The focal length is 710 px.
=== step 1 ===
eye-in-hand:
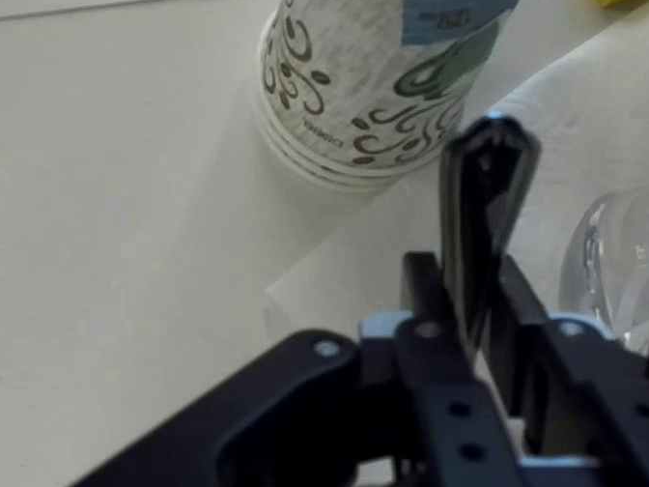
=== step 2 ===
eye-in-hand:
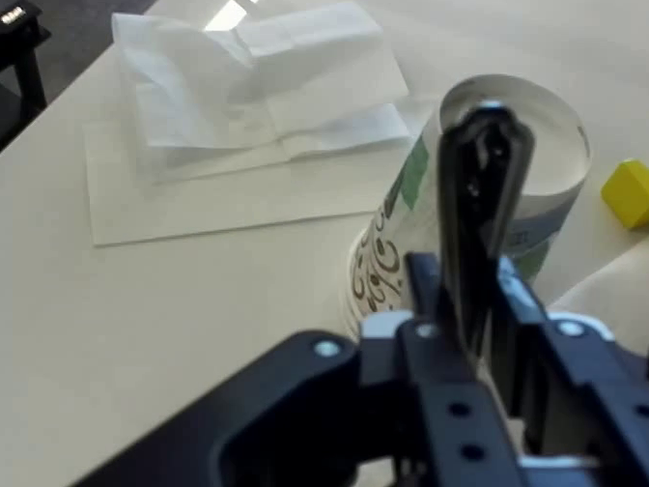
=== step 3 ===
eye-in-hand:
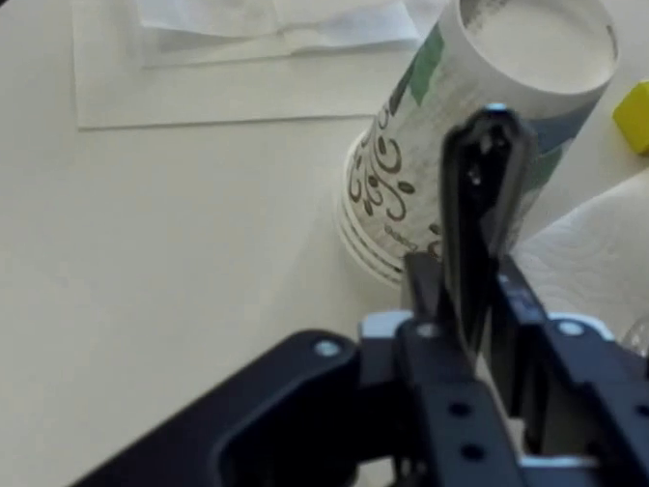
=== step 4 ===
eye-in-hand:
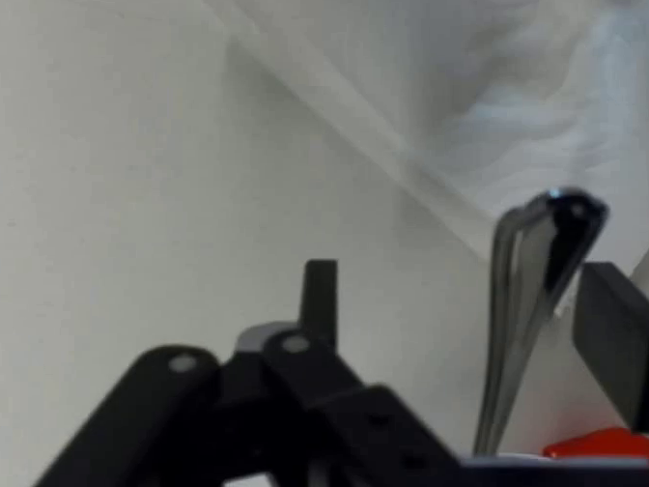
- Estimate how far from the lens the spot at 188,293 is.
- 8.9 inches
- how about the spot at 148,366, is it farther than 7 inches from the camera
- nope
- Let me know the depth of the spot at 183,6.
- 8.2 inches
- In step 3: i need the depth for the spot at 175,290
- 12.2 inches
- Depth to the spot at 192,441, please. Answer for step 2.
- 3.9 inches
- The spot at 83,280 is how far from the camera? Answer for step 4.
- 8.6 inches
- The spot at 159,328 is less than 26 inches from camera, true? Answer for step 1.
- yep
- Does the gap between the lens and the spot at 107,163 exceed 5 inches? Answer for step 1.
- yep
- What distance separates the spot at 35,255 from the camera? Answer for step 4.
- 8.4 inches
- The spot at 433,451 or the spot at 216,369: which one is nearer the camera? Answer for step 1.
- the spot at 433,451
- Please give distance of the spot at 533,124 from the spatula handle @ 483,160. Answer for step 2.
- 5.8 inches
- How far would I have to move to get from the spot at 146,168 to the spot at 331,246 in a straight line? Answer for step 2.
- 4.3 inches
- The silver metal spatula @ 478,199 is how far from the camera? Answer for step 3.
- 5.5 inches
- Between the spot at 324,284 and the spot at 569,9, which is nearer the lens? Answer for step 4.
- the spot at 324,284
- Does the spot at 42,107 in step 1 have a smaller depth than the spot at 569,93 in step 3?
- nope
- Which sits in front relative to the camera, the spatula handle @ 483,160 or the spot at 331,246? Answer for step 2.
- the spatula handle @ 483,160
